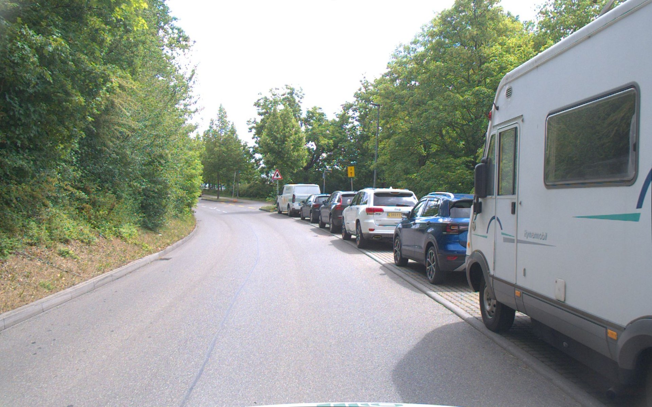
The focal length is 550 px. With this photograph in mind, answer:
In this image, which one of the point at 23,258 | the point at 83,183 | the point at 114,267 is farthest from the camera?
the point at 83,183

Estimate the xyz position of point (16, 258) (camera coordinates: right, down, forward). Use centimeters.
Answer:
(-499, 88, 870)

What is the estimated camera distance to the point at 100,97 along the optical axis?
10.5 metres

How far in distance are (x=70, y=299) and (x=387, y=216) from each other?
914cm

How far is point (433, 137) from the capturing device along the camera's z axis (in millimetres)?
27768

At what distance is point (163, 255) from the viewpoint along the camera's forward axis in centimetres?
1488

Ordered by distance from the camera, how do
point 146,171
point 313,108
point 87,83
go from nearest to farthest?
point 87,83, point 146,171, point 313,108

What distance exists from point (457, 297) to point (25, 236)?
287 inches

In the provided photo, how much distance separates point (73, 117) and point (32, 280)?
3.35 meters

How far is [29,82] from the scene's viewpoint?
8877 mm

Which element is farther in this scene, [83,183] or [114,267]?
[83,183]

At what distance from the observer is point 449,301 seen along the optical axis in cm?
802

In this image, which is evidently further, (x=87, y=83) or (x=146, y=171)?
(x=146, y=171)

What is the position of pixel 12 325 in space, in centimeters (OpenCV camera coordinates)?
(-385, 144, 662)

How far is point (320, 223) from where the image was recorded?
2509 cm

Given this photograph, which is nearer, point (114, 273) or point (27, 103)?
point (27, 103)

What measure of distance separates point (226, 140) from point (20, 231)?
161 feet

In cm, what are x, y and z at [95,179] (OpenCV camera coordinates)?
(-595, -49, 1383)

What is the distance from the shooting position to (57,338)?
6.18 meters

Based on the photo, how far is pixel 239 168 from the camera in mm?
59578

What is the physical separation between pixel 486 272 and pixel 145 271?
8000 mm

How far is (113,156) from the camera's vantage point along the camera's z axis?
14.1m

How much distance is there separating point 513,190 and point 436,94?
72.8 ft
